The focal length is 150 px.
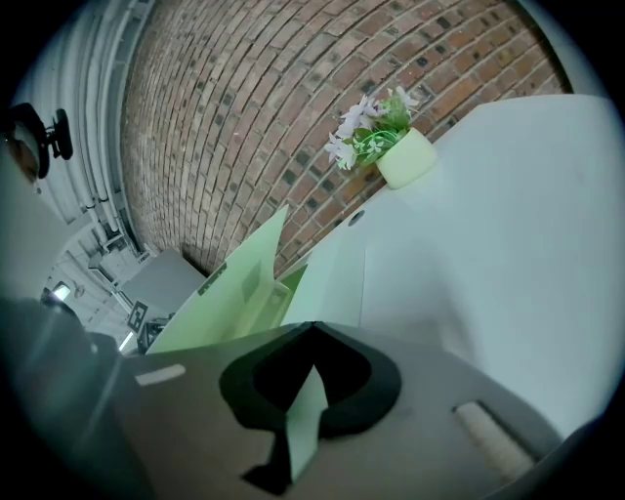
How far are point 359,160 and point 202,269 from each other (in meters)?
1.297

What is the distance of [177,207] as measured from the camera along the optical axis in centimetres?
70.0

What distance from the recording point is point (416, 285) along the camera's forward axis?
0.114 metres

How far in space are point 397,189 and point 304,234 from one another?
0.377 meters

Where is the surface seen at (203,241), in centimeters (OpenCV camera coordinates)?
(-68.7, -5.0, 81.0)

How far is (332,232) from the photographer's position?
18.85 inches

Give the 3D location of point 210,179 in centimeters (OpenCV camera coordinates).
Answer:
(-44.3, -30.6, 53.2)

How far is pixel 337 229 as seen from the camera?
1.497 feet

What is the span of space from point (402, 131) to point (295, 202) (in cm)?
38.2

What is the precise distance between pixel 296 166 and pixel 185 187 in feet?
2.093

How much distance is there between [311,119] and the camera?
337 millimetres

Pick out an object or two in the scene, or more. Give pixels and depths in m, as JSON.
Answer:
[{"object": "pot", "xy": [391, 146], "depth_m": 0.228}]

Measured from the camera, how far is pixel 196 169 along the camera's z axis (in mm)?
517

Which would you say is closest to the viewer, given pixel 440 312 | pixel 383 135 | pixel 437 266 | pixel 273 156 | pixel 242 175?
pixel 440 312

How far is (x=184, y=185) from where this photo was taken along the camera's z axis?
586 mm

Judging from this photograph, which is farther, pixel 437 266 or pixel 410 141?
pixel 410 141

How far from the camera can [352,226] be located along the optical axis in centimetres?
37.1

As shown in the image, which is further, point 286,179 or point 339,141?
point 286,179
